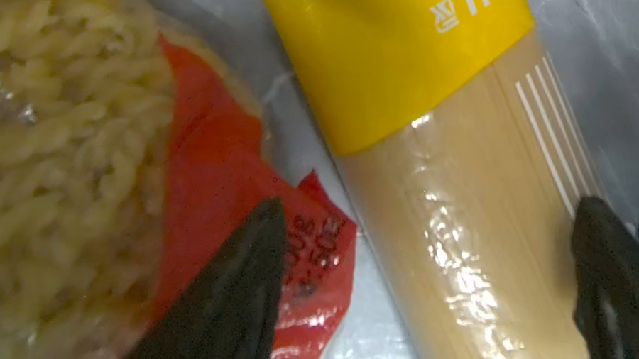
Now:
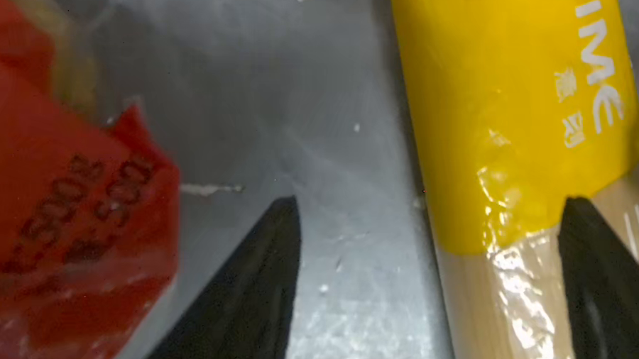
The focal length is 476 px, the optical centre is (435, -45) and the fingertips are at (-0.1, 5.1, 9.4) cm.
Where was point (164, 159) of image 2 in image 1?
[345, 216]
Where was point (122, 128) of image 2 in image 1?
[310, 188]
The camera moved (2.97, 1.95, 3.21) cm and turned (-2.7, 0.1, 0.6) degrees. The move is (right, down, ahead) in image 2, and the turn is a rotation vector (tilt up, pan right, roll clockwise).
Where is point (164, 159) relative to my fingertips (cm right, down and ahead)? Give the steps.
Same point in image 1: (345, 216)
Lens distortion: small
With the camera's turn undone = (345, 216) rotated by (2.7, -0.1, -0.6) degrees = (349, 189)
Disparity in x = 349 - 164 = 185 px
Pixels from centre = 349 - 435 = -86 px
Depth = (focal length * move right - pixels from centre * move ahead) / disparity = (476 * 2.97 - (-86) * 3.21) / 185 = (1413.72 - (-276.06)) / 185 = 1689.78 / 185 = 9.1 cm
Right of the camera ~ -5.2 cm
Down from the camera ~ 3.7 cm
From the fingertips = (right, down, depth) - fingertips = (-5.2, 3.7, 9.1) - (-0.1, 5.1, 9.4) = (-5.1, -1.4, -0.3) cm
Is that point where the fingertips would close? no
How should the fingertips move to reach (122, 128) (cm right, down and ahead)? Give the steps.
Same point in image 1: (310, 188)
Lens distortion: small
With the camera's turn undone = (310, 188) rotated by (2.7, -0.1, -0.6) degrees = (314, 162)
Disparity in x = 314 - 122 = 192 px
Pixels from centre = 314 - 435 = -121 px
Depth = (focal length * move right - pixels from centre * move ahead) / disparity = (476 * 2.97 - (-121) * 3.21) / 192 = (1413.72 - (-388.41)) / 192 = 1802.13 / 192 = 9.4 cm
Right of the camera ~ -6.1 cm
Down from the camera ~ 3.2 cm
From the fingertips = (right, down, depth) - fingertips = (-6.1, 3.2, 9.4) - (-0.1, 5.1, 9.4) = (-6.0, -1.9, 0.0) cm
Is that point where the fingertips would close? no
